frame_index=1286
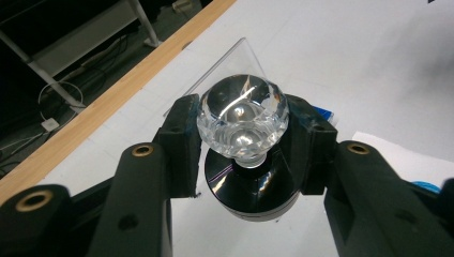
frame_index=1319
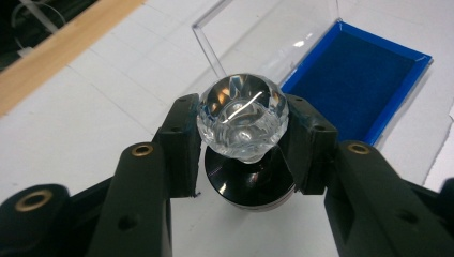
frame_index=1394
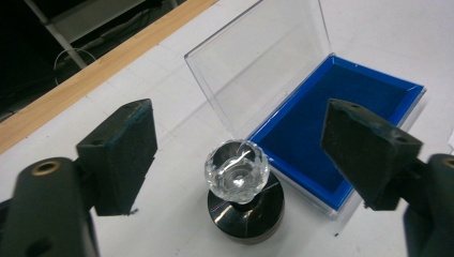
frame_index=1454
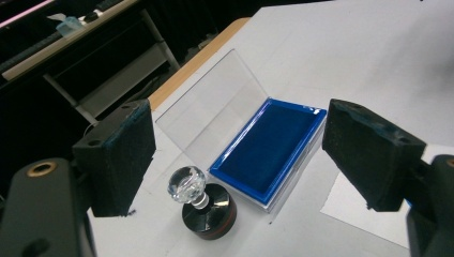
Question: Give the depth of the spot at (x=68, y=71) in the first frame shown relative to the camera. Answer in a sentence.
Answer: It's roughly 1.55 meters from the lens.

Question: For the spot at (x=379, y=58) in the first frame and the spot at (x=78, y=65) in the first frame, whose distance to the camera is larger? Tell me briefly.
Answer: The spot at (x=78, y=65) in the first frame, by depth.

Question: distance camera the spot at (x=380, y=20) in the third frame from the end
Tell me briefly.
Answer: Looks like 0.23 meters.

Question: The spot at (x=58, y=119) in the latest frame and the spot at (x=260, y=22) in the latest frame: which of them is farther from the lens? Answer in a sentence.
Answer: I'd go with the spot at (x=58, y=119) in the latest frame.

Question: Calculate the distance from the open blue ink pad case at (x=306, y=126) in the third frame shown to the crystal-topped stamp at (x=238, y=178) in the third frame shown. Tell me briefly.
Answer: Looks like 0.10 meters.

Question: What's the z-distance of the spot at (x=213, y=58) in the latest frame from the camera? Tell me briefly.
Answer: Maybe 0.51 meters.

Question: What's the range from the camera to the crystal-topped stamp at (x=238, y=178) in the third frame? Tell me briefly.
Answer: Roughly 0.12 meters.

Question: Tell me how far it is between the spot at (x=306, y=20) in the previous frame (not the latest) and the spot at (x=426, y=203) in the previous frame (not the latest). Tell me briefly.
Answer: Approximately 0.19 meters.

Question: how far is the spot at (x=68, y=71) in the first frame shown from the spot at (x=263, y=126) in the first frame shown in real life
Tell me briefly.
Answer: Best guess: 1.86 meters.

